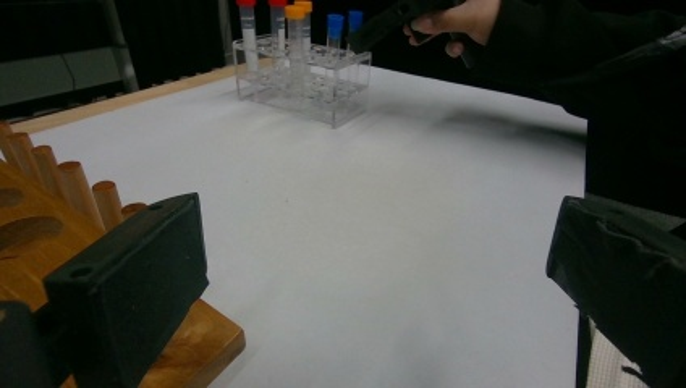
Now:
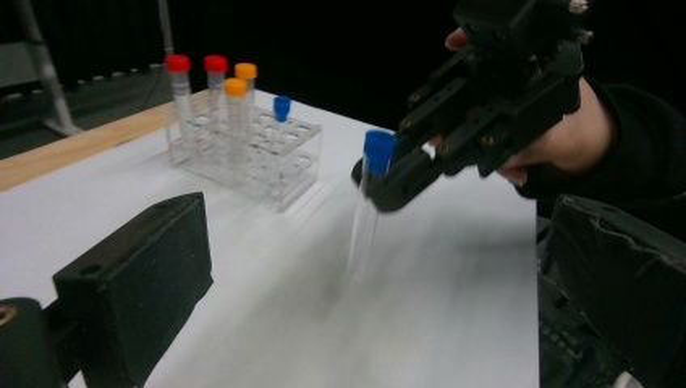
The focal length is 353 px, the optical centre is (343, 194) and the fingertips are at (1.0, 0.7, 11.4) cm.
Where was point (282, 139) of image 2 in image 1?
[335, 61]
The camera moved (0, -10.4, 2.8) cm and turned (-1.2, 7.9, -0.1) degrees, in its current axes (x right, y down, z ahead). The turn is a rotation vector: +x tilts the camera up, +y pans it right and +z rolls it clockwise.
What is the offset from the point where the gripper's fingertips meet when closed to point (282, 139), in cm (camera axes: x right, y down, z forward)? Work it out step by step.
In image 1: (335, 61)
Lens distortion: small
With the camera's turn undone = (335, 61) rotated by (1.2, -7.9, 0.1) degrees = (286, 51)
Parallax in y = 51 - 139 = -88 px
Pixels from centre = 51 - 194 = -143 px
Depth = (focal length * move down - pixels from centre * move ahead) / parallax = (353 * (-10.4) - (-143) * 2.8) / (-88) = (-3671.2 - (-400.4)) / (-88) = -3270.8 / (-88) = 37.2 cm
Right of the camera = (x - centre x) * depth / focal length = (282 - 343) * 37.2 / 353 = -6.4 cm
Down from the camera = (y - centre y) * depth / focal length = (139 - 194) * 37.2 / 353 = -5.8 cm
From the fingertips = (right, down, depth) - fingertips = (-6.4, -5.8, 37.2) - (1.0, 0.7, 11.4) = (-7.4, -6.5, 25.8) cm
Between the fingers? no
